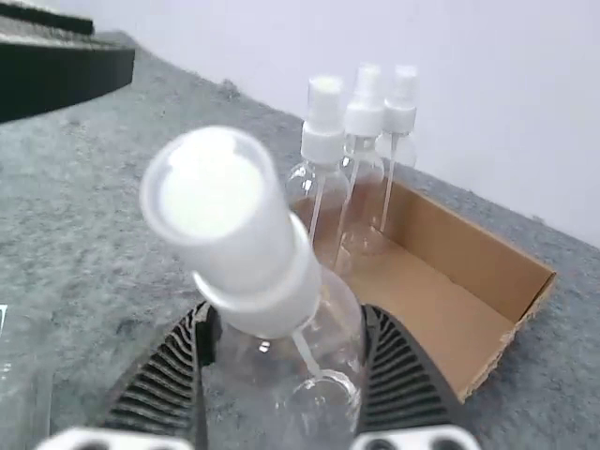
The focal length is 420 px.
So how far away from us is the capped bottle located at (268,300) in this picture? 3.4 in.
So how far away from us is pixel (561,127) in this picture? 15.5 in.
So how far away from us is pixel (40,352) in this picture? 9.1 in.
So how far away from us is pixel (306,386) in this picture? 4.3 in.
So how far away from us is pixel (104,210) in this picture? 13.3 in.
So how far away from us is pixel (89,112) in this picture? 18.2 in.
